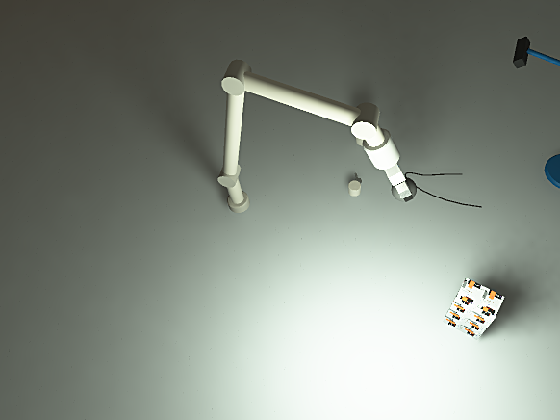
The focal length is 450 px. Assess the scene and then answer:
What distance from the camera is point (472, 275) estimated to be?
1294 mm

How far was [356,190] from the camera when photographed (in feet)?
4.79

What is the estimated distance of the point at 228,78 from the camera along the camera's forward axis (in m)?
1.01

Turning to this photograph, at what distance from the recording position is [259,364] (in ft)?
4.01

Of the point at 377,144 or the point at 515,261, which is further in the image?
the point at 515,261

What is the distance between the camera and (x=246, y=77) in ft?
3.34

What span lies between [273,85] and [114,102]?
110.1 cm

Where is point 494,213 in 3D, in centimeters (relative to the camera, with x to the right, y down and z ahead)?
(65.6, 1.0, 139.5)

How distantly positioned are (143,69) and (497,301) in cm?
164.5

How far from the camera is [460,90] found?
5.552 ft

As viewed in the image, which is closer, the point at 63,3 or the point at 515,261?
the point at 515,261

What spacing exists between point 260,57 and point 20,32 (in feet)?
4.14

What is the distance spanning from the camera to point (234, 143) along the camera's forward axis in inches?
47.94

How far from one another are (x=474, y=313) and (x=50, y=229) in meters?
1.35

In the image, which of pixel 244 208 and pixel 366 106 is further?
pixel 244 208

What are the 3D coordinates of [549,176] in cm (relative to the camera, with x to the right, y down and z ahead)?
(84.4, -10.4, 142.6)

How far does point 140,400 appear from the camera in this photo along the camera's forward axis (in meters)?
1.21

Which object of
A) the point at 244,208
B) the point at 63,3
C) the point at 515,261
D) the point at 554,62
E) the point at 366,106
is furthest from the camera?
the point at 63,3

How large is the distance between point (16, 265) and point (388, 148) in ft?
4.07

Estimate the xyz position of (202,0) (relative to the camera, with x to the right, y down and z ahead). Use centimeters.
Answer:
(-37.7, -102.0, 221.0)

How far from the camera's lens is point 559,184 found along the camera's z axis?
1406 mm

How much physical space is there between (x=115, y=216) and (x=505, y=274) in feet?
4.06

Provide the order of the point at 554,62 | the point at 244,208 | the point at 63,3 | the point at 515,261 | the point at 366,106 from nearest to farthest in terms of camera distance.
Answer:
the point at 366,106 → the point at 554,62 → the point at 515,261 → the point at 244,208 → the point at 63,3
